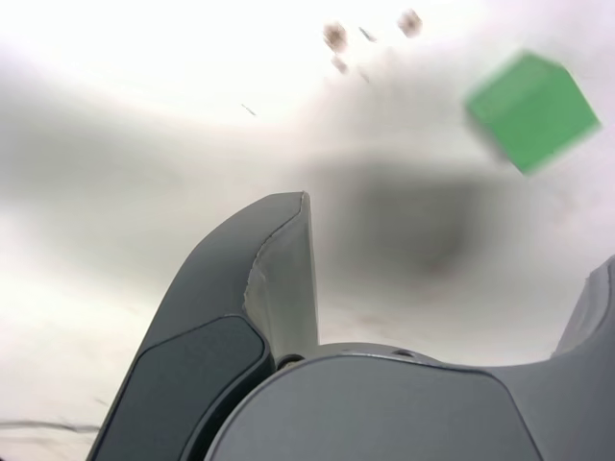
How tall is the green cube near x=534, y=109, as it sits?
approx. 3.9 centimetres
